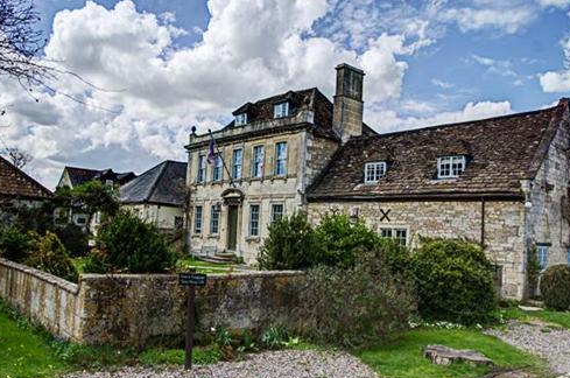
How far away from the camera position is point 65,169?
202 feet

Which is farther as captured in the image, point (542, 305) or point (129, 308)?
point (542, 305)

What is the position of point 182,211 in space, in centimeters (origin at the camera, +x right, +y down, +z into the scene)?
(-788, 175, 3876)

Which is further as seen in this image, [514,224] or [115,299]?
[514,224]

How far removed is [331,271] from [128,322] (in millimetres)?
4494

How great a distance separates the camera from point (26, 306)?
1073cm

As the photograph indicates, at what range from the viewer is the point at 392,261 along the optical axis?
1335cm

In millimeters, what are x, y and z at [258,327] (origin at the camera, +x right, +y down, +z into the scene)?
(-543, 2778, 10163)

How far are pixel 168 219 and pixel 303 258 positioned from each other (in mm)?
27916

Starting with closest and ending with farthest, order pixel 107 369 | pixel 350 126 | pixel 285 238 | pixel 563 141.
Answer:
pixel 107 369, pixel 285 238, pixel 563 141, pixel 350 126

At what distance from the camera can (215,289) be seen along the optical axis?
954cm

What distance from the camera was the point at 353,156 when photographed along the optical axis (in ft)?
85.0

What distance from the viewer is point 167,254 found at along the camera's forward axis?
9685mm

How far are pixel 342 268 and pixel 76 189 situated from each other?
1516cm

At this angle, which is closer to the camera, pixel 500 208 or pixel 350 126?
pixel 500 208

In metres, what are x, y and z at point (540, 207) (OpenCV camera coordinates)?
(9.11, 0.66, 18.65)

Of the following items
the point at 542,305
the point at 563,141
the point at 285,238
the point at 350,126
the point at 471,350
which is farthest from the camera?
the point at 350,126

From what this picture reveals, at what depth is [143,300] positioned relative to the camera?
863 centimetres

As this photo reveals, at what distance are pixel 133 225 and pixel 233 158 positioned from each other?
67.6ft

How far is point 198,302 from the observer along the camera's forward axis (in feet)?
30.6

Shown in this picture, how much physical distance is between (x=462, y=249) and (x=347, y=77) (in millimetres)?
14803

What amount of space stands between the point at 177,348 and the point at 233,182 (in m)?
20.9

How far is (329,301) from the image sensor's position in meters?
10.4
